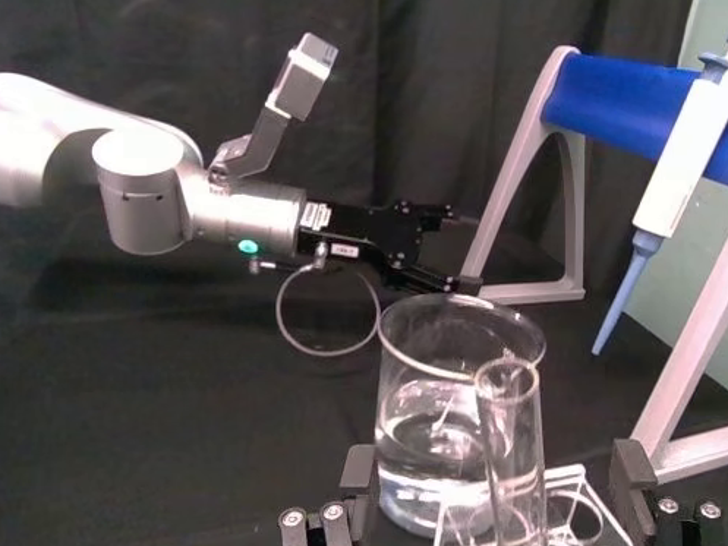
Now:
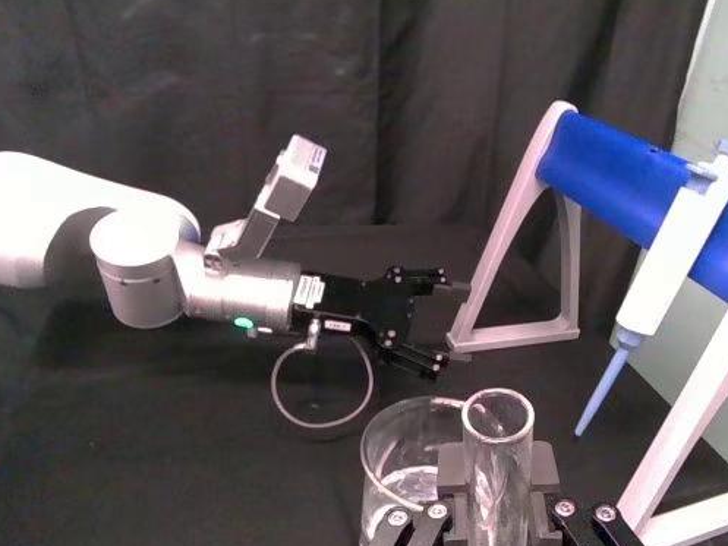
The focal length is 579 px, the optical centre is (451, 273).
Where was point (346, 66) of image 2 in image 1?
[346, 40]
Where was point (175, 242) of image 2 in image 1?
[178, 161]
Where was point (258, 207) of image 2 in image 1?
[268, 105]
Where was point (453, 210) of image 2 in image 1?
[451, 193]
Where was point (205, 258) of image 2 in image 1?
[211, 172]
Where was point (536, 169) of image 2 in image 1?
[541, 113]
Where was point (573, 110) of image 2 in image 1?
[576, 52]
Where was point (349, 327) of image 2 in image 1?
[357, 251]
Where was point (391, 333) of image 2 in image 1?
[400, 255]
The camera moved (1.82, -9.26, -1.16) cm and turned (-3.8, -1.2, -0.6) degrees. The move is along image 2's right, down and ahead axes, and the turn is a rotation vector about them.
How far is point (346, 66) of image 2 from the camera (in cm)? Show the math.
In image 1: (346, 40)
Lens distortion: small
Corrected for the turn = (346, 40) rotated by (3.8, 1.2, 0.6) degrees = (358, -6)
Disparity in y = -6 − 66 = -72 px
Pixels from centre = -6 − 273 = -279 px
Depth = (focal length × move down − pixels from centre × move ahead) ÷ disparity = (579 × (-9.26) − (-279) × (-1.16)) ÷ (-72) = (-5361.54 − 323.64) ÷ (-72) = -5685.18 ÷ (-72) = 79.0 cm
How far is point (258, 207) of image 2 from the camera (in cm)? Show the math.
In image 1: (268, 105)
Lens distortion: small
Corrected for the turn = (268, 105) rotated by (3.8, 1.2, 0.6) degrees = (279, 62)
Disparity in y = 62 − 207 = -145 px
Pixels from centre = 62 − 273 = -211 px
Depth = (focal length × move down − pixels from centre × move ahead) ÷ disparity = (579 × (-9.26) − (-211) × (-1.16)) ÷ (-145) = (-5361.54 − 244.76) ÷ (-145) = -5606.3 ÷ (-145) = 38.7 cm
